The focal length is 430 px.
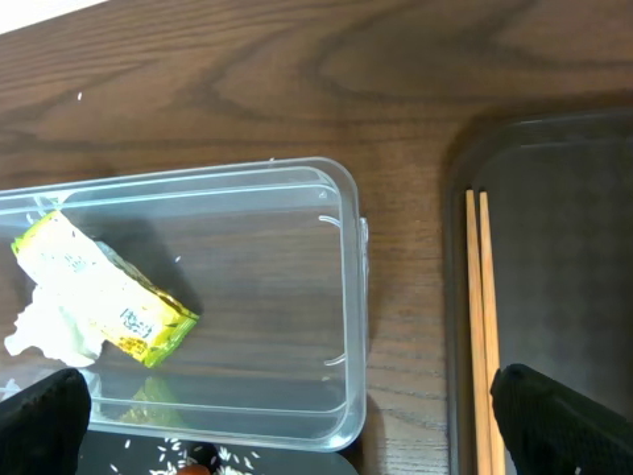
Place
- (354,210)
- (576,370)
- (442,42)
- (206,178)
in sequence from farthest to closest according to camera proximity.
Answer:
(442,42) > (576,370) > (206,178) > (354,210)

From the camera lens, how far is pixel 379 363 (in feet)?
0.919

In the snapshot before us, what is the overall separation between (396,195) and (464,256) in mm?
57

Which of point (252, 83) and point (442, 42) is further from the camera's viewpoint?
point (252, 83)

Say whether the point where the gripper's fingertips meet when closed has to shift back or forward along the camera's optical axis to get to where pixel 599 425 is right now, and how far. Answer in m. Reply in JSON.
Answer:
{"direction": "back", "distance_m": 0.027}

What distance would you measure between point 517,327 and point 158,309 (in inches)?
9.10

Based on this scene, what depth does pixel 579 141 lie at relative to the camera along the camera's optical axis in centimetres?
25.8

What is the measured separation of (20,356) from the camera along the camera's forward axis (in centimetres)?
35.1

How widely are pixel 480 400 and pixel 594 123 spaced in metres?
0.175

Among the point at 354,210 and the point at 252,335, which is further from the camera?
the point at 252,335

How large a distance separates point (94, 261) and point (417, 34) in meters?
0.266

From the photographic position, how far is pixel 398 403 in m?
0.276

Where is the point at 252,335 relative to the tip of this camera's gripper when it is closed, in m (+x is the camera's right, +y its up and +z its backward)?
(-0.039, -0.036, -0.207)

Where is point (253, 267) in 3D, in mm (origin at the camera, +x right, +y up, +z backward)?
(-45, -21, -305)

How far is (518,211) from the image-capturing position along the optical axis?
26.4 cm

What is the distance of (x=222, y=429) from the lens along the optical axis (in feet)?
0.716

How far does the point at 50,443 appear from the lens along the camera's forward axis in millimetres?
79

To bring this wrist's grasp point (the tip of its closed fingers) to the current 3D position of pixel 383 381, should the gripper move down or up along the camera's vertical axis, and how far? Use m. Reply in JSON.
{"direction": "down", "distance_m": 0.059}

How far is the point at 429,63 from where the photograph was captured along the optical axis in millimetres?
285

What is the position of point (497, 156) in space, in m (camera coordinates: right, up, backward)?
(0.111, 0.050, -0.269)

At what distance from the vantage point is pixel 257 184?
0.715 feet

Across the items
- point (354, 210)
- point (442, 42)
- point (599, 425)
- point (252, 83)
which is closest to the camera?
point (599, 425)

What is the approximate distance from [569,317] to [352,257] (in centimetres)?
14.8

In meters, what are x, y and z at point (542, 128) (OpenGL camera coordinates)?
(0.135, 0.065, -0.263)

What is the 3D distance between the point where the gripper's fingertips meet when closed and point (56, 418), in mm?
47

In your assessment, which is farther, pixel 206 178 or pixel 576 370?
pixel 576 370

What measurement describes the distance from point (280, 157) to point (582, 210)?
0.192 meters
